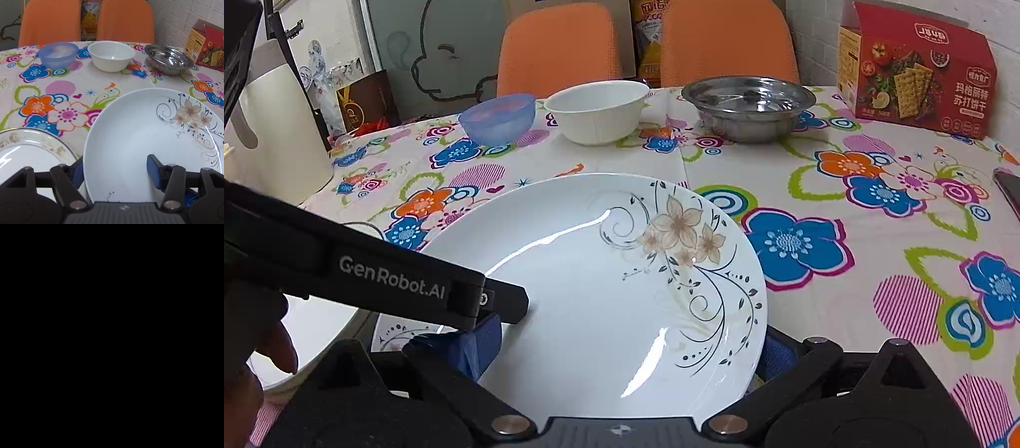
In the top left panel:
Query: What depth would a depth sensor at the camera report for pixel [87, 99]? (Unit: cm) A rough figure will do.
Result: 31 centimetres.
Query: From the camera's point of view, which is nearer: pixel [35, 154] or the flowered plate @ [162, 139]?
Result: The flowered plate @ [162, 139].
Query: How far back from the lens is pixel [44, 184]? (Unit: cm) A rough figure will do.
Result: 9 centimetres.
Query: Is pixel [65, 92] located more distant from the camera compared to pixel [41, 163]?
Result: Yes.
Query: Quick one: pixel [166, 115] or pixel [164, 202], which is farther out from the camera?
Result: Pixel [166, 115].
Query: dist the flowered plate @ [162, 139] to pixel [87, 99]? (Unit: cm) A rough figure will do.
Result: 18 centimetres.
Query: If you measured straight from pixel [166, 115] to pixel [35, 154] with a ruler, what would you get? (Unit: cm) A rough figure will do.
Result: 18 centimetres.
